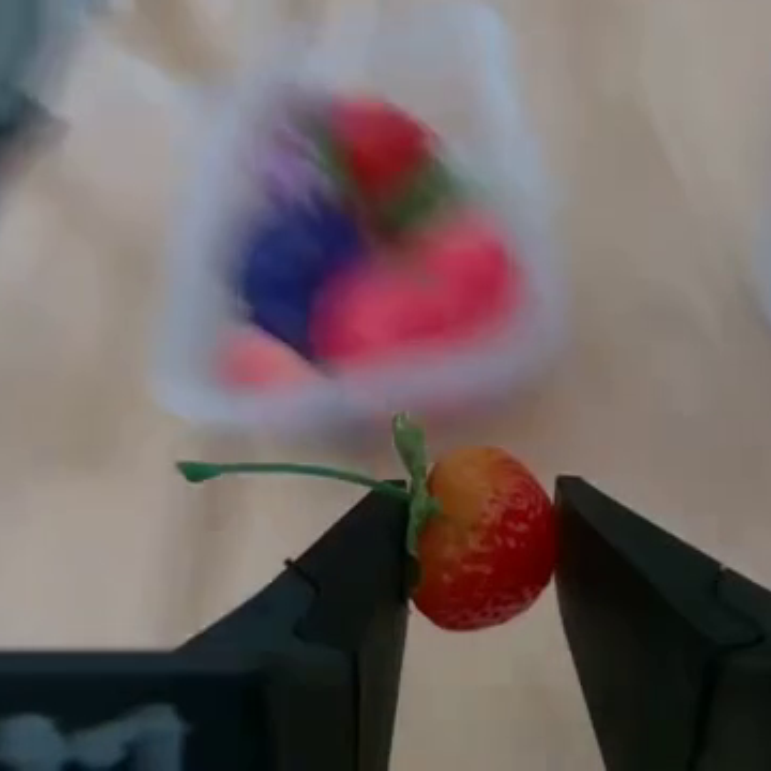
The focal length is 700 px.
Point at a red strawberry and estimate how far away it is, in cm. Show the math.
Pixel: (487, 538)
Opposite edges: (480, 629), (495, 448)
Apparent size = √((495 − 480)² + (629 − 448)²) = 182 px
Real size ≈ 2.6 cm
Depth = focal length × real size / apparent size = 700 × 2.6 / 182 = 10.0 cm
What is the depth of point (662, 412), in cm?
20.3
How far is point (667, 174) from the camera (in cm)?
24.6
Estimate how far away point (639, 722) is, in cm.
7.3
